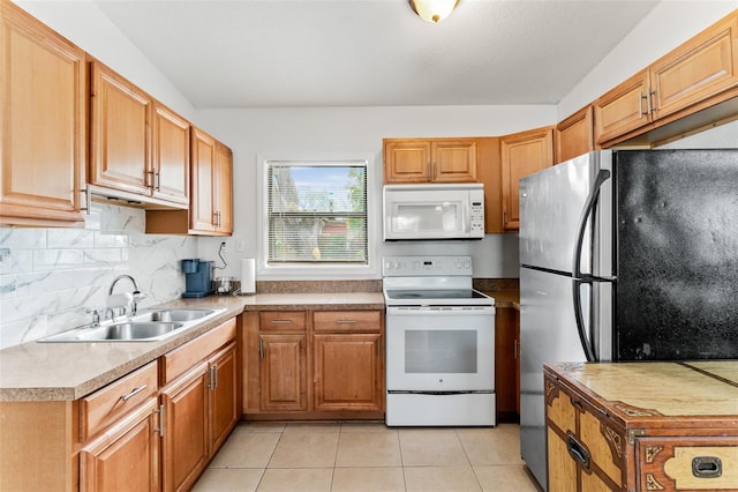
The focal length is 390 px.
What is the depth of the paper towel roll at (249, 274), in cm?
315.8
